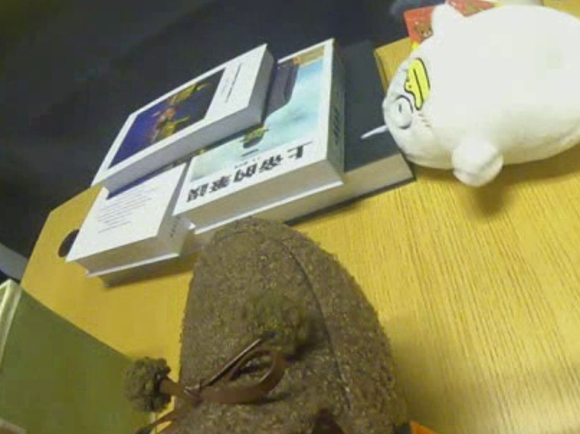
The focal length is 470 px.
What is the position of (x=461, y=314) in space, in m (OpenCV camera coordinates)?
(0.114, 0.075, 0.297)

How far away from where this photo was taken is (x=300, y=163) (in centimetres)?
38.9

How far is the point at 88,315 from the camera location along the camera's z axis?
545mm

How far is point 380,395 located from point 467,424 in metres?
0.162

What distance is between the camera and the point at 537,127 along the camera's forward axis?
298mm

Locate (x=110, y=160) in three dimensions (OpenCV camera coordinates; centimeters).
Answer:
(-23.1, -8.4, 56.9)

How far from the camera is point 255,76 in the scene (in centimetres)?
50.3

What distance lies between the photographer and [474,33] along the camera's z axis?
1.059 feet

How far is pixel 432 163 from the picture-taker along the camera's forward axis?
1.213 ft

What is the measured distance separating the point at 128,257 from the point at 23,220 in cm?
69.2

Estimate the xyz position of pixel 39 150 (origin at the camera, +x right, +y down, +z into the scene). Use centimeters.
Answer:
(-50.9, -15.8, 84.8)

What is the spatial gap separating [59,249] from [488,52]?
0.700 metres

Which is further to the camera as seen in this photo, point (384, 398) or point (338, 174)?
point (338, 174)

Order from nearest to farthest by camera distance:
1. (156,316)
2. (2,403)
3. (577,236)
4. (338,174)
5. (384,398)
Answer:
(384,398) < (2,403) < (577,236) < (338,174) < (156,316)

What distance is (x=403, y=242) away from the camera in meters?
0.366

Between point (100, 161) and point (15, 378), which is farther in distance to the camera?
point (100, 161)

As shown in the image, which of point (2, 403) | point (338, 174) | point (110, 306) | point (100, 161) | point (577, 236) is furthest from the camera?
point (100, 161)

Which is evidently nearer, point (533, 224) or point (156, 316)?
point (533, 224)

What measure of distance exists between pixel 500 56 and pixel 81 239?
48.4 cm

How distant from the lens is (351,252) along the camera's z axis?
387mm

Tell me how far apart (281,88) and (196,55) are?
294 mm

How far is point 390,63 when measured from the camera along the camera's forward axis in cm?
57.1

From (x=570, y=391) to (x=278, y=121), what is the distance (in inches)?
14.59
